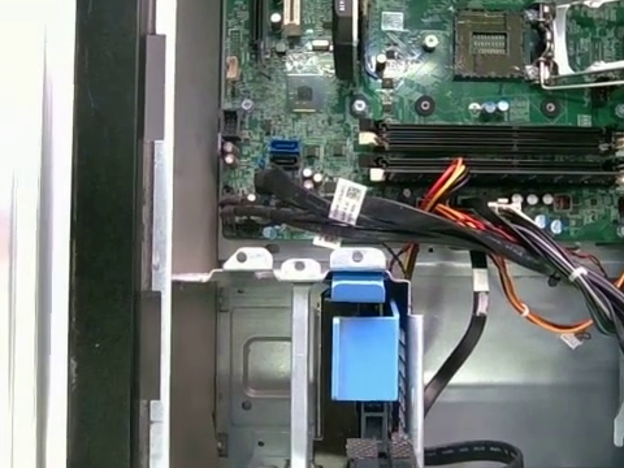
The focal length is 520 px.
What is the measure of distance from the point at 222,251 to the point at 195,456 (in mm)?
114

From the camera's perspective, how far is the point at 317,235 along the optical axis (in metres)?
0.248

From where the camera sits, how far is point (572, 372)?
0.305m

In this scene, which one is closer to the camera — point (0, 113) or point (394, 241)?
point (394, 241)

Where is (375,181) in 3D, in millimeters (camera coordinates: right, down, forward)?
(36, -30, 296)

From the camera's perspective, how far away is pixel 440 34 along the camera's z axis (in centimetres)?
30.6

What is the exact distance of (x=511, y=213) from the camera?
0.267m

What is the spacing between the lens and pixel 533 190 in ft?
0.954

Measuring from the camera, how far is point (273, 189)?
259 millimetres

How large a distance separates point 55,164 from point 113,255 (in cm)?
21.7

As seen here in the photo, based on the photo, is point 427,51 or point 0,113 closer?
point 427,51

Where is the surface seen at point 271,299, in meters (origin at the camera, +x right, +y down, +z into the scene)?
(-0.024, 0.040, 0.313)

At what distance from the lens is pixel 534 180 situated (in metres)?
0.281

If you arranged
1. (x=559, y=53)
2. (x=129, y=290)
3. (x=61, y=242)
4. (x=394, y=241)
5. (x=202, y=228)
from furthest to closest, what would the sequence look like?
1. (x=61, y=242)
2. (x=559, y=53)
3. (x=202, y=228)
4. (x=394, y=241)
5. (x=129, y=290)

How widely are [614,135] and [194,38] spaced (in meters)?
0.232

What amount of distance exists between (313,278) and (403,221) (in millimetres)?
84

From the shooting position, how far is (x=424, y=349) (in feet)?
1.020

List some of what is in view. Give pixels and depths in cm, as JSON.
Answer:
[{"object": "disk", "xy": [362, 356], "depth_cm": 15.9}]
